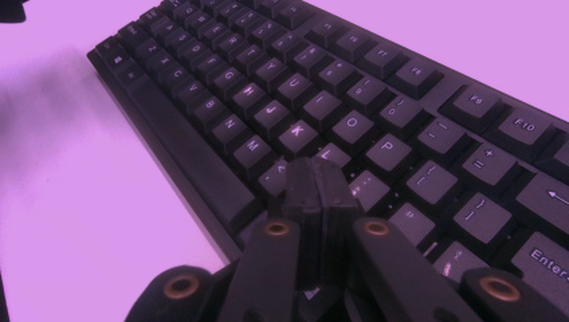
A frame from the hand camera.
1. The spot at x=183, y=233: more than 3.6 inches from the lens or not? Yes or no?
Yes.
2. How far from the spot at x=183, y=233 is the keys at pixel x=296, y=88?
roughly 3.5 inches
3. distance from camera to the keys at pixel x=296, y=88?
Estimated at 5.6 inches.
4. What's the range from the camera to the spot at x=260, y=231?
Roughly 2.7 inches from the viewpoint.
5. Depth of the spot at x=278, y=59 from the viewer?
It's 6.4 inches away.
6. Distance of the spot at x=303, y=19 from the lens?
6.8 inches.
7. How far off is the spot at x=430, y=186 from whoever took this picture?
It's 4.1 inches away.
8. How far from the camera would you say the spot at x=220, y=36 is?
Depth: 7.1 inches.
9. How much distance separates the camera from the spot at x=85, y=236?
Around 5.8 inches.
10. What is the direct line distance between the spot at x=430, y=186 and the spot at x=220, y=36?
They're about 5.8 inches apart.
